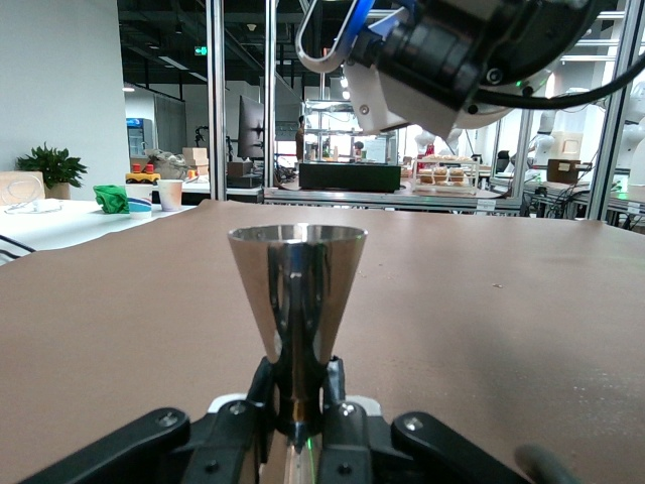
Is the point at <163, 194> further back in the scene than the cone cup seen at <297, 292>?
Yep
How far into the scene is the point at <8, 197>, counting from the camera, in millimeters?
I'd estimate 1129 millimeters.
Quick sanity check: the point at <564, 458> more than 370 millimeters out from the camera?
Nope
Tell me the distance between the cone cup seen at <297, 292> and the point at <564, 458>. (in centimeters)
Around 20.9 centimeters.
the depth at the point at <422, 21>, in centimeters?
About 20.6 centimeters from the camera.
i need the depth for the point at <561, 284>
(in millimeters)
Depth: 538 millimeters.
